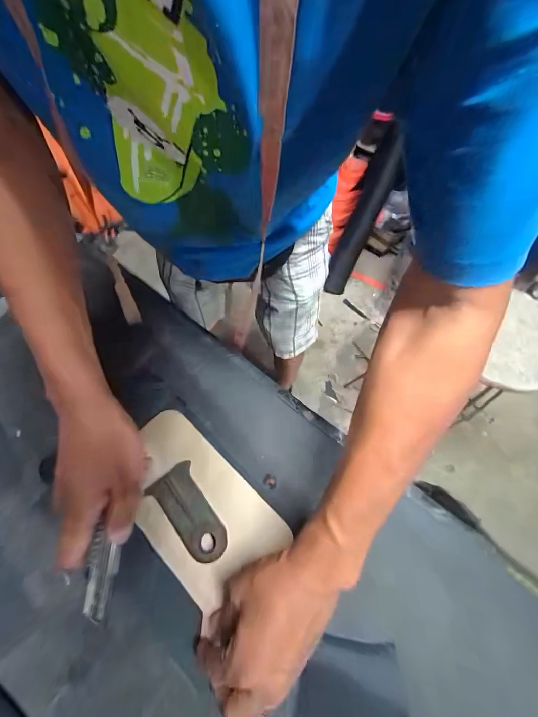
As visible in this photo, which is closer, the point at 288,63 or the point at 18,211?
the point at 288,63

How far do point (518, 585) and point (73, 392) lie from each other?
50.4 cm

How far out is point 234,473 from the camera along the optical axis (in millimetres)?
379

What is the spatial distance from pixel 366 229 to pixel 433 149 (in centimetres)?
120.9

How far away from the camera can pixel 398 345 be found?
222 mm

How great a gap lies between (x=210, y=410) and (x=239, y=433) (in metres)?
0.053

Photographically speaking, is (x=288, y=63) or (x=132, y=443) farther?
(x=132, y=443)

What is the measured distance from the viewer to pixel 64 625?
30.7 cm

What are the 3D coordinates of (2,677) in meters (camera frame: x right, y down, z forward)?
(-0.261, 0.312, 0.290)

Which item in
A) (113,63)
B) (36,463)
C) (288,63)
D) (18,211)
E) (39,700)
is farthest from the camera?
(36,463)

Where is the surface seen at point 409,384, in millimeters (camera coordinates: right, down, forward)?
(100, 19, 211)

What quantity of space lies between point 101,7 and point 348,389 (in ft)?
3.985

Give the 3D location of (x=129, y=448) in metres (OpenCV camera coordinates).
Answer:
(-0.121, 0.078, 0.258)

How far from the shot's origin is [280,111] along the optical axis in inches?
6.93

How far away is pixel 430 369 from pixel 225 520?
28.5 cm

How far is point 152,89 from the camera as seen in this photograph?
18.6cm

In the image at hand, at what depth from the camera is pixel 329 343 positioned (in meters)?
1.354

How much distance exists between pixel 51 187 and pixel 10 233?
6.1 centimetres

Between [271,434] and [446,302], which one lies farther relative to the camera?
[271,434]

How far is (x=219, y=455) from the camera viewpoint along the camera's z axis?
1.275 feet

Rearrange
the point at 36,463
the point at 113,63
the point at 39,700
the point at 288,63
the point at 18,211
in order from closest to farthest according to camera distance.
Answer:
the point at 288,63 → the point at 113,63 → the point at 18,211 → the point at 39,700 → the point at 36,463

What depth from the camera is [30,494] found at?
0.368 metres

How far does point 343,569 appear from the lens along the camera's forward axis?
0.231 metres
